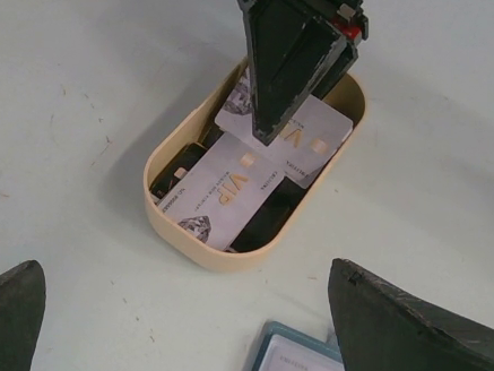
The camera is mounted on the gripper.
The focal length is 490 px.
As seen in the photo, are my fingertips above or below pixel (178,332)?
Above.
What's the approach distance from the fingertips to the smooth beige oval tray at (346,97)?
23.4 cm.
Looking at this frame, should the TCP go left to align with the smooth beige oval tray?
No.
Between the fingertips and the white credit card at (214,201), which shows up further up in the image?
The white credit card at (214,201).
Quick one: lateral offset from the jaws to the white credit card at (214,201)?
1.8 cm right.
